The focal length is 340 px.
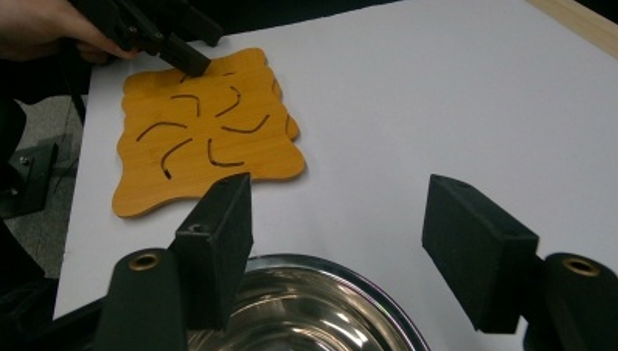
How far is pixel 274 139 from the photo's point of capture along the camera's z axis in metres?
0.27

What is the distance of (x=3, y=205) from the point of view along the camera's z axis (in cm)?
105.2

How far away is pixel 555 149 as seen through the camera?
26.4 centimetres

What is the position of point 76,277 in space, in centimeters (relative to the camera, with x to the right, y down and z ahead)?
(-14.9, 6.5, 21.4)

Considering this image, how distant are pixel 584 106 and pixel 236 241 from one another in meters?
0.34

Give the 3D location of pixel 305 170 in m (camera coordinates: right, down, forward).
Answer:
(-0.003, -0.004, 0.261)

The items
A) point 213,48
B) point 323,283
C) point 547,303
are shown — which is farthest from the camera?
point 213,48

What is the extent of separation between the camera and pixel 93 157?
0.28 meters

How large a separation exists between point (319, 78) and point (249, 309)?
0.23 m

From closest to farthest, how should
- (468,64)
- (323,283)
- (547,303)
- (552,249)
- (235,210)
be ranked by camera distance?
(547,303)
(235,210)
(323,283)
(552,249)
(468,64)

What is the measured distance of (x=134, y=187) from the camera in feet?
0.80

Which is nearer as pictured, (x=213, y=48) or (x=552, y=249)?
(x=552, y=249)

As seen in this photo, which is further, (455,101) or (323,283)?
(455,101)

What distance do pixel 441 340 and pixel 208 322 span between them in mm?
156

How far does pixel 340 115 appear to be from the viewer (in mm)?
297

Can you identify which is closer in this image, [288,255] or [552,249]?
[288,255]

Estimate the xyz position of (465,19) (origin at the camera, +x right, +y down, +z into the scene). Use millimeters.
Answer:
(181, -181, 389)

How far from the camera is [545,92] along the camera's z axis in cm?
30.7

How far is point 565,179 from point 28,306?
0.49 metres

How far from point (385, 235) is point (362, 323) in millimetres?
76

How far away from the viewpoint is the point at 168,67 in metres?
0.34

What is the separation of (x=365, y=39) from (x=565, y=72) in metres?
0.20

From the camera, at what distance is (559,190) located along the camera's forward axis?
0.790 feet
